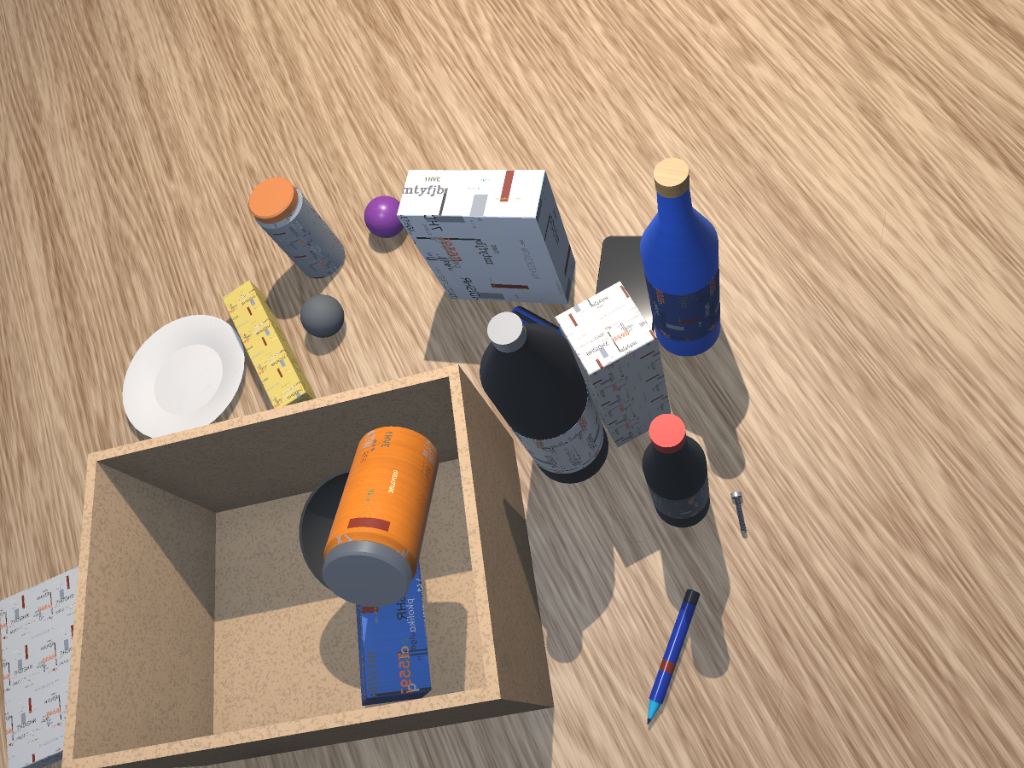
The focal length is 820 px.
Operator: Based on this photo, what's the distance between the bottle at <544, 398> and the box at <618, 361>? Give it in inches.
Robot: Approx. 3.3 inches.
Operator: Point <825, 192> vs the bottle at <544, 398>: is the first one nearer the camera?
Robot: No.
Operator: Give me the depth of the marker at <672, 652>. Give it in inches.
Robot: Approx. 32.4 inches.
